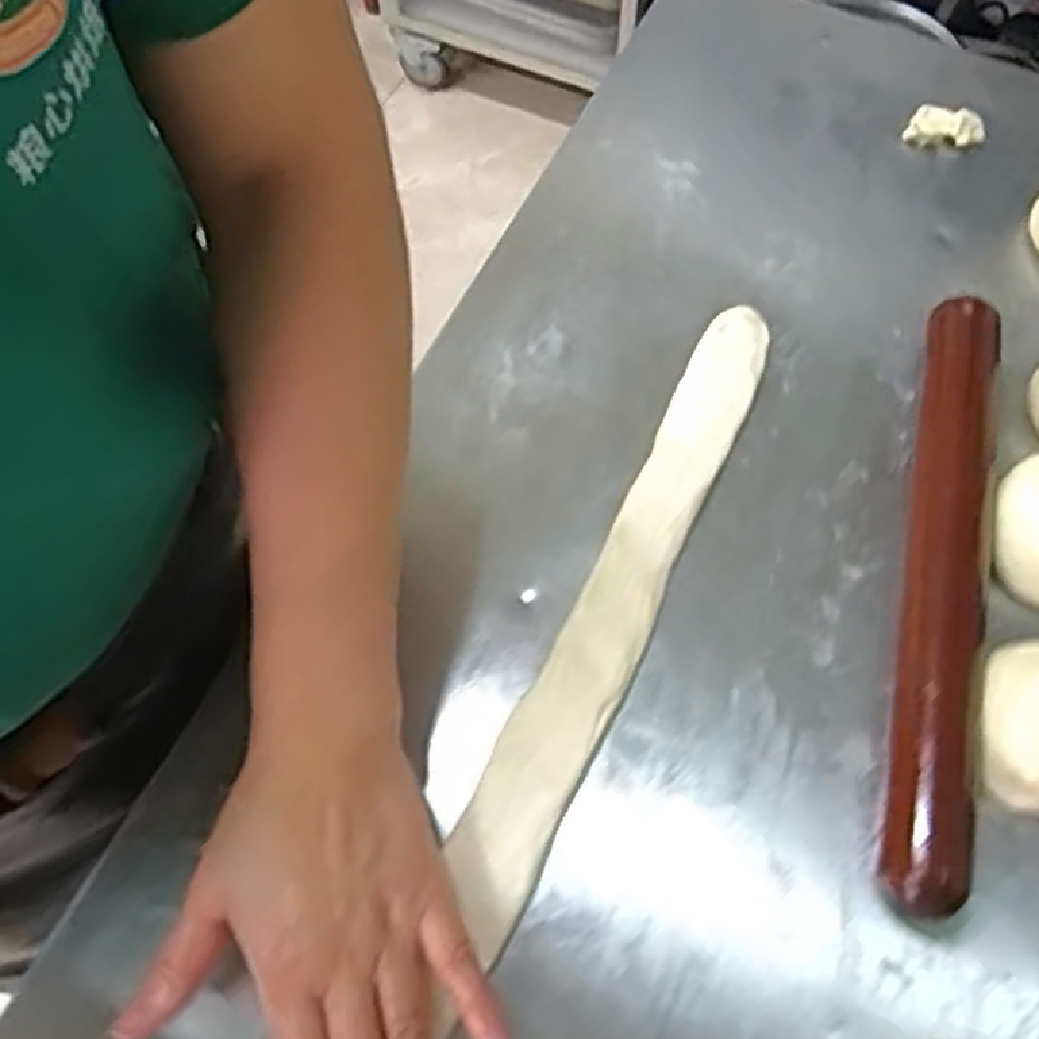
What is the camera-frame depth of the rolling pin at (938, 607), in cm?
49.1
